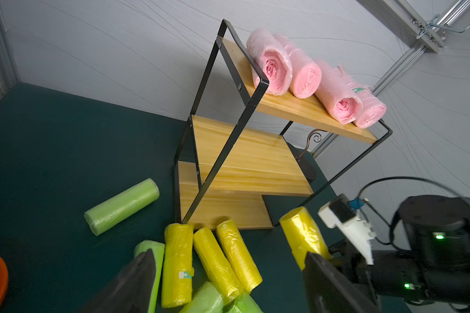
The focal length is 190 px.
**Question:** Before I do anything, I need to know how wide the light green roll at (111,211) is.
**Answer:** 4.8 cm

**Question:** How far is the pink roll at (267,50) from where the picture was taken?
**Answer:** 21.7 cm

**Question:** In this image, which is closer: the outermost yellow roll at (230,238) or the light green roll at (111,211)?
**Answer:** the light green roll

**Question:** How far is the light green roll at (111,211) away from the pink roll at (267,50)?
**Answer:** 37.5 cm

